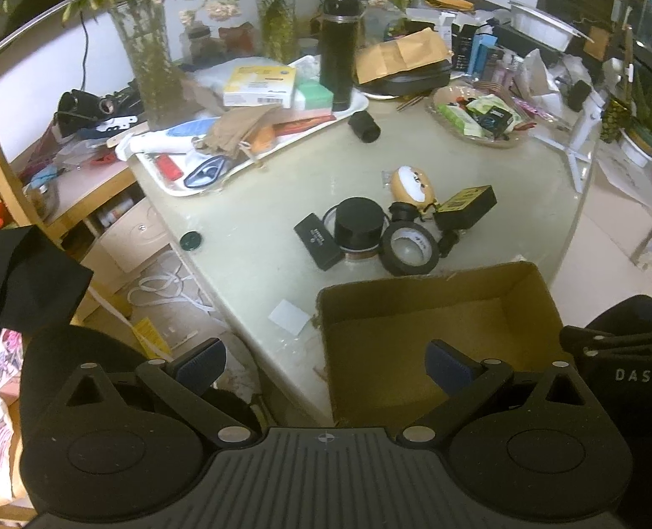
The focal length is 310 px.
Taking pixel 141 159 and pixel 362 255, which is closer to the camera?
pixel 362 255

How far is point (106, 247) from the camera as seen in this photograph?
0.68 meters

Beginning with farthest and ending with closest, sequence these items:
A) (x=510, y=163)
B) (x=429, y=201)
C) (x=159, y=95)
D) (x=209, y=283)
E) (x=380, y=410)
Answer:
(x=510, y=163)
(x=159, y=95)
(x=429, y=201)
(x=209, y=283)
(x=380, y=410)

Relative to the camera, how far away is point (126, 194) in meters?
0.69

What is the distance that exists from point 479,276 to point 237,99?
16.90 inches

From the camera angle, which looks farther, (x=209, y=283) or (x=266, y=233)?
(x=266, y=233)

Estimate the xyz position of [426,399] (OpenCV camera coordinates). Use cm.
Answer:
(9.9, 13.2, 27.5)

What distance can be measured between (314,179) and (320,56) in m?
0.27

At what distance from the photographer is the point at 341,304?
11.34 inches

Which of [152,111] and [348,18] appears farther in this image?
[152,111]

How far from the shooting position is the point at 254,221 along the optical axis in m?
0.40

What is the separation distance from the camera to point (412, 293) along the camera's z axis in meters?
0.29

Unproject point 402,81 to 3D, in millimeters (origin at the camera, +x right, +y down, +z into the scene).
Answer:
(155, -371, 542)

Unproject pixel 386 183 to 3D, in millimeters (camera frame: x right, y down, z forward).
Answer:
(90, -120, 447)

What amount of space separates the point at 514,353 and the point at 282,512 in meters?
0.34

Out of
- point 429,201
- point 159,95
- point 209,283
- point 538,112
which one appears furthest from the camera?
point 538,112

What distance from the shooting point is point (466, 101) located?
0.58 meters

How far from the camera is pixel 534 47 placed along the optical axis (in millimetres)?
576

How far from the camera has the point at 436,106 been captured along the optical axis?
0.56 m

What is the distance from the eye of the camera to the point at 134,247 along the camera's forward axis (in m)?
0.76

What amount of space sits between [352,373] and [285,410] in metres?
0.41

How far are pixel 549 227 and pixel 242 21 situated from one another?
996 millimetres

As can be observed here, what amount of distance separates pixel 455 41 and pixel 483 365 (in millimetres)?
906
